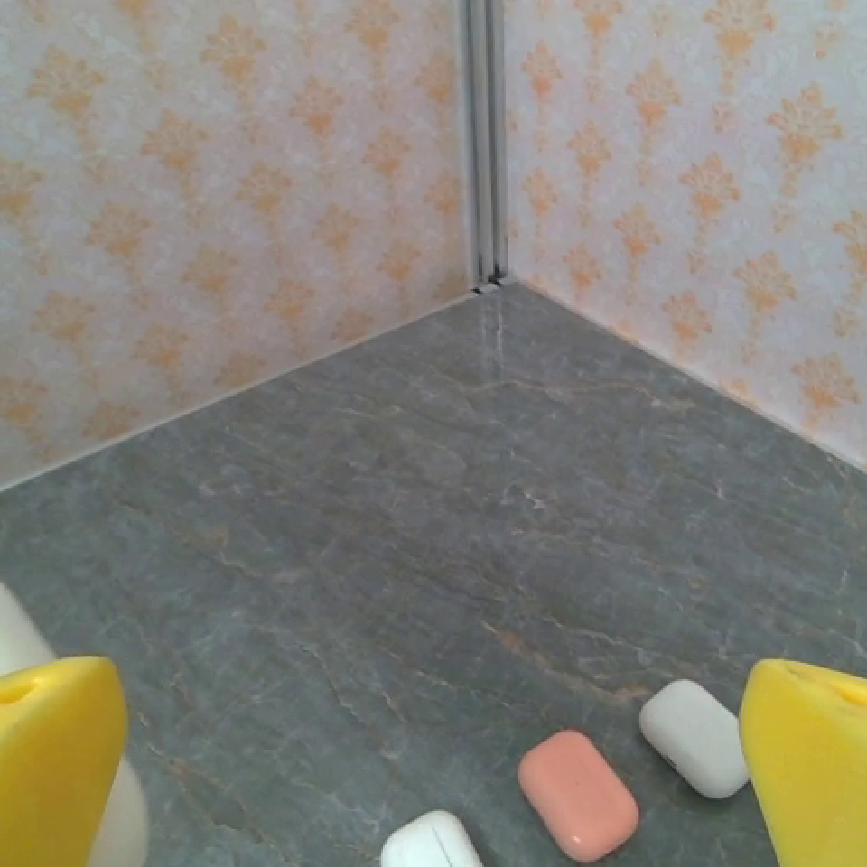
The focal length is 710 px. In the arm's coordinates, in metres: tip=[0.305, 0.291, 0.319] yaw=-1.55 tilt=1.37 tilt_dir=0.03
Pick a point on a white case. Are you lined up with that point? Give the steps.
White case: pixel (685, 723)
Spot straight below the gripper: below the picture
Gap right in the picture ≈ 0.115 m
Gap up in the picture ≈ 0.150 m
Picture right, in the arm's axes = (cos(yaw), sin(yaw)) = (cos(-1.55), sin(-1.55)) = (0.021, -1.000)
Picture up, in the arm's axes = (-sin(yaw), cos(yaw)) = (1.000, 0.021)
Move = gap right × picture right + gap up × picture up = 0.115 × (0.021, -1.000) + 0.150 × (1.000, 0.021) = (0.152, -0.112) m
New position = tip + move = (0.305, 0.291) + (0.152, -0.112) = (0.457, 0.179) m
Length of the move = √(0.152² + (-0.112)²) = 0.189 m
Lined up (within 0.02 m)? 0.189 ≥ 0.02, so no
